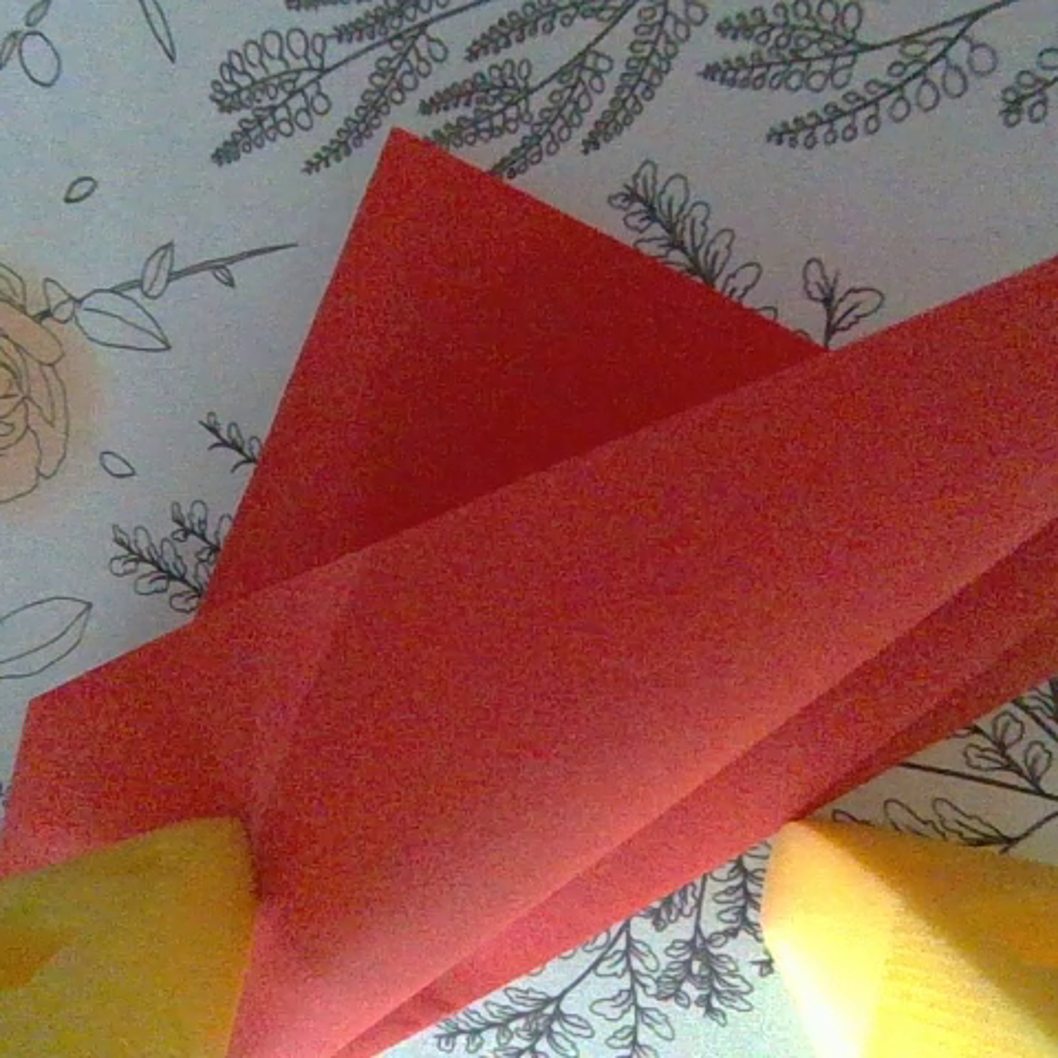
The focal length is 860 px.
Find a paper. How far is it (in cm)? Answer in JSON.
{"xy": [510, 655], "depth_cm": 8.5}
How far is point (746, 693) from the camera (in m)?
0.080
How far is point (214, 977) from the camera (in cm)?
8.2
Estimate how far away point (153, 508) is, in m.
0.099
